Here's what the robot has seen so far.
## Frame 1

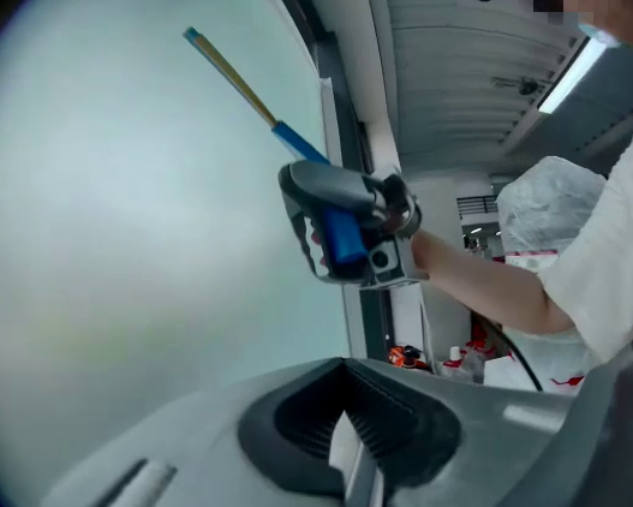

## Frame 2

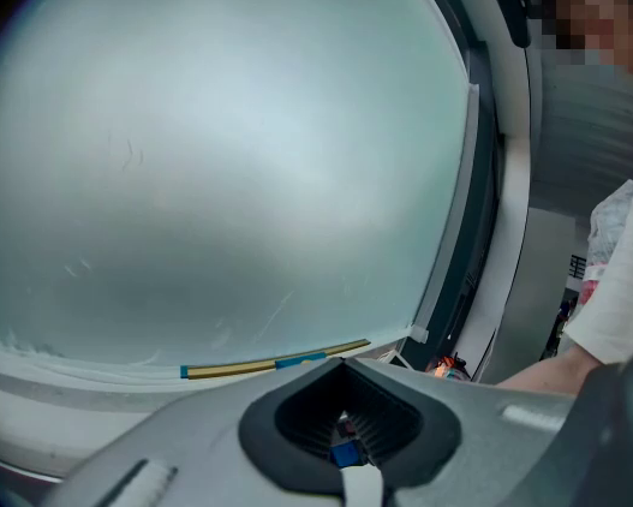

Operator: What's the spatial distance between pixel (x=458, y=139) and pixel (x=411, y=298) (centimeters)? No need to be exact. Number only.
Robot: 66
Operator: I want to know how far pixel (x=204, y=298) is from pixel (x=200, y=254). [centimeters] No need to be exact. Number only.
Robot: 5
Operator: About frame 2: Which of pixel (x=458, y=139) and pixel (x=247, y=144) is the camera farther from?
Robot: pixel (x=458, y=139)
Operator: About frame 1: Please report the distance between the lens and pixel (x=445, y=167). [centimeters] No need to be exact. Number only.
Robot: 242
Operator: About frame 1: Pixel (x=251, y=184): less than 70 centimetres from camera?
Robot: Yes
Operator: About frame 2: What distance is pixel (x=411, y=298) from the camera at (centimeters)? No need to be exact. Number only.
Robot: 53
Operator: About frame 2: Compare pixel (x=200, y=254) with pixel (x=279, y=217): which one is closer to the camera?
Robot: pixel (x=200, y=254)
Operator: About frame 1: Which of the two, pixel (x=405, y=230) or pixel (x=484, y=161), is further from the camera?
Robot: pixel (x=484, y=161)
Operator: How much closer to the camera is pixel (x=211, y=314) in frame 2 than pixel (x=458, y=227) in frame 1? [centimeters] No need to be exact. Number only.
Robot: 102
